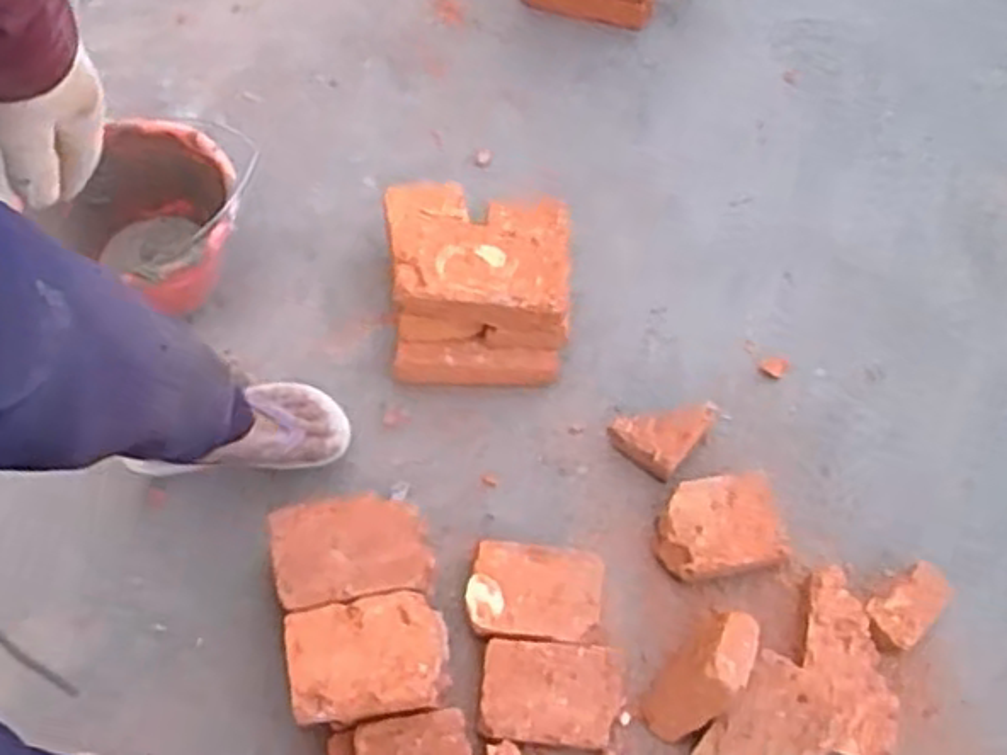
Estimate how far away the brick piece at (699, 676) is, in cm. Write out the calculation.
Endpoints: (751, 616), (656, 736)
True span ~ 16.4 cm
Span in pixels = sqrt((751 - 656)**2 + (736 - 616)**2) = 153 px
Focal length ~ 1030 px
Depth = focal length * true span / span in pixels = 1030 * 16.4 / 153 = 110.4 cm
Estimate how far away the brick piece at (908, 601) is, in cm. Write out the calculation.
Endpoints: (870, 627), (950, 587)
True span ~ 10.0 cm
Span in pixels = sqrt((950 - 870)**2 + (627 - 587)**2) = 89 px
Depth = focal length * true span / span in pixels = 1030 * 10.0 / 89 = 115.7 cm
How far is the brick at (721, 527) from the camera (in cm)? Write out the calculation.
Endpoints: (653, 538), (788, 538)
True span ~ 15.5 cm
Span in pixels = 788 - 653 = 135 px
Depth = focal length * true span / span in pixels = 1030 * 15.5 / 135 = 118.3 cm
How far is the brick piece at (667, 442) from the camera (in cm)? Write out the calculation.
Endpoints: (707, 403), (650, 473)
True span ~ 11.1 cm
Span in pixels = sqrt((707 - 650)**2 + (473 - 403)**2) = 90 px
Depth = focal length * true span / span in pixels = 1030 * 11.1 / 90 = 127.0 cm
